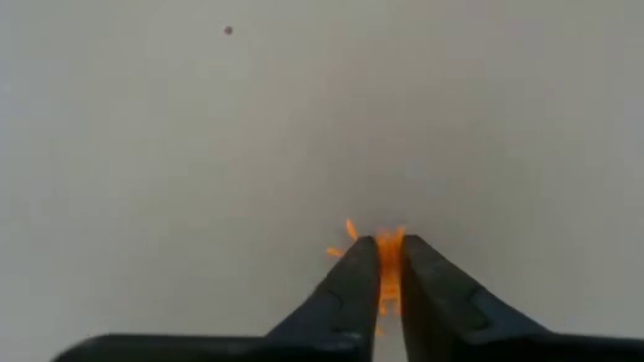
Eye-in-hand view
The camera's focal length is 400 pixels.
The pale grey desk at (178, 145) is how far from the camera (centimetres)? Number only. 11.3
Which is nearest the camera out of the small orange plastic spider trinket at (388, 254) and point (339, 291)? point (339, 291)
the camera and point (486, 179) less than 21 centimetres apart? Yes.
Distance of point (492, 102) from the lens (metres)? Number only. 0.104
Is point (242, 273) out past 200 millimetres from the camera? No.
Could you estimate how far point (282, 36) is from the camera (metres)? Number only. 0.108
